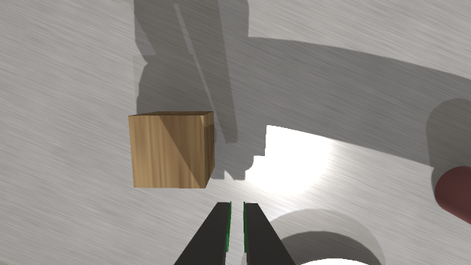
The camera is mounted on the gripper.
Question: left/right distance from the fingertips to point 341,210
Measure in cm.
Answer: 8.2 cm right

Question: Should you shift left or right to be lined up with the cube?
Answer: Left

Question: Please state the horizontal and vertical adjustment that aligns the gripper's axis with point 45,133. Measure in cm.
Answer: 15.1 cm left; 4.1 cm up

Question: Estimate the straight-line distance from the gripper tips to point 37,156. Measure in cm.
Answer: 16.8 cm

Question: how far forward must the claw go to be level with point 45,133
Measure in cm.
Answer: 4.1 cm

Question: Teleop question: on the wrist feed, do I drive up or down to aim at the cube?
Answer: Up

